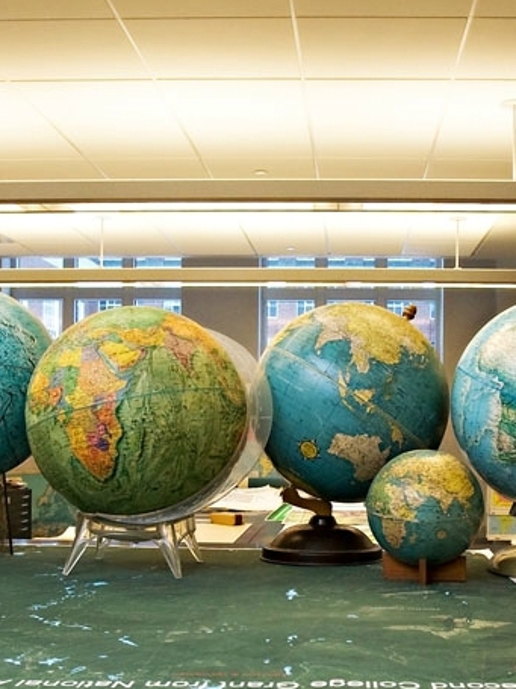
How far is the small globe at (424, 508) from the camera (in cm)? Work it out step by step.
Edge pixels: (365, 508), (484, 508)
True size ~ 22.4 cm
Size in the image = 484 - 365 = 119 px
Focal length ~ 1020 px
Distance from the camera = focal length * true size / size in the image = 1020 * 22.4 / 119 = 192.0 cm
